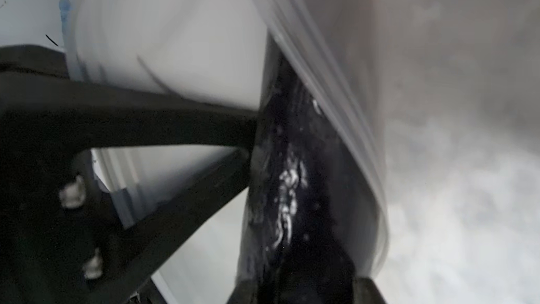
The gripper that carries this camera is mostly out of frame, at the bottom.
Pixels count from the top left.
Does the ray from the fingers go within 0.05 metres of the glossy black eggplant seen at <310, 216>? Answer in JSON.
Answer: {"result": true}
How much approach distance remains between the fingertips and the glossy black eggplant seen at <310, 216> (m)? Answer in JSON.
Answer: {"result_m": 0.005}
